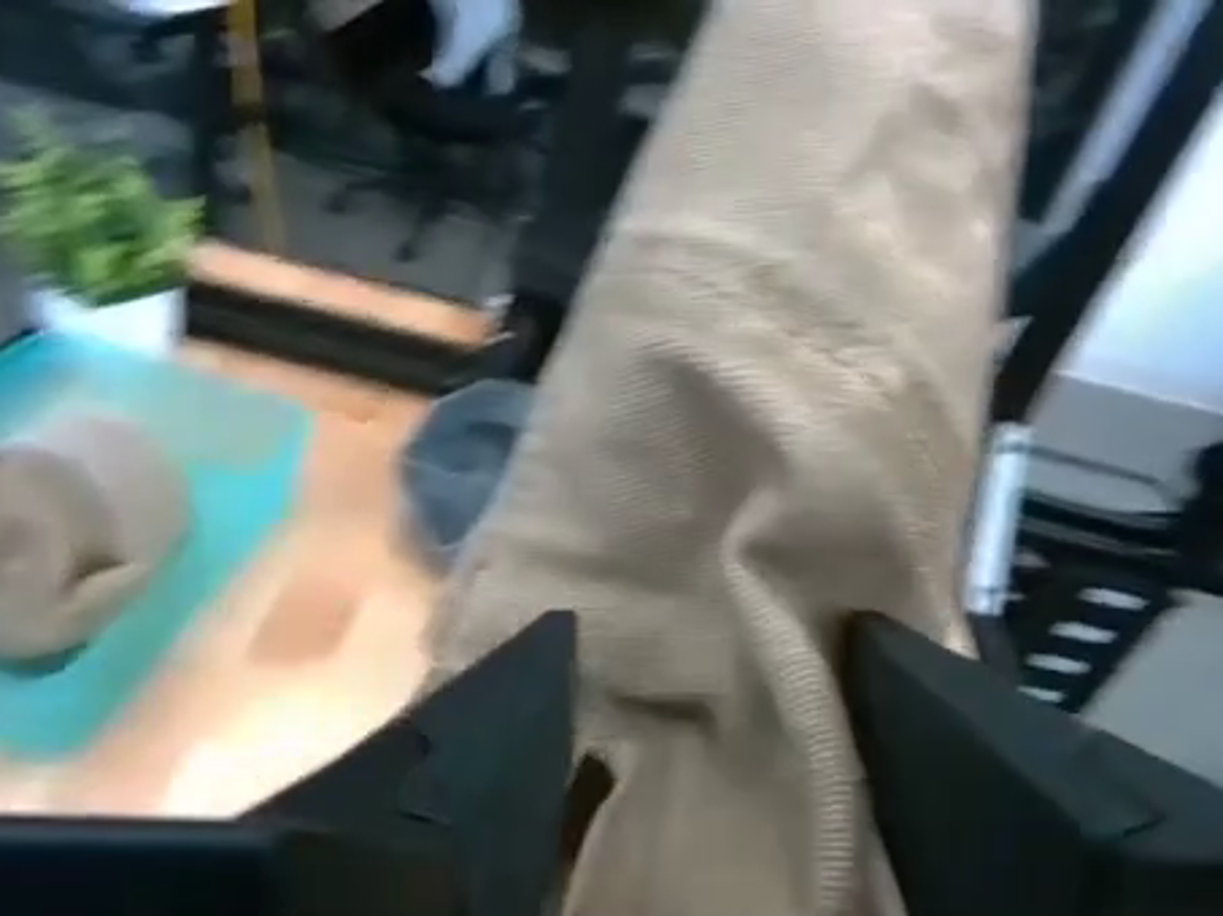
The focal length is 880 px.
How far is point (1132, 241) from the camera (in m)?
0.623
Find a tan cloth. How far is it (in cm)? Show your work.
Location: (849, 355)
Endpoints: (519, 457), (965, 505)
Apparent size = sqrt((965 - 519)^2 + (505 - 457)^2) = 449 px
Actual size ≈ 6.2 cm
Depth = focal length * actual size / apparent size = 880 * 6.2 / 449 = 12.2 cm
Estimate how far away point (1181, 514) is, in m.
0.822
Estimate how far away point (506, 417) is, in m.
0.641
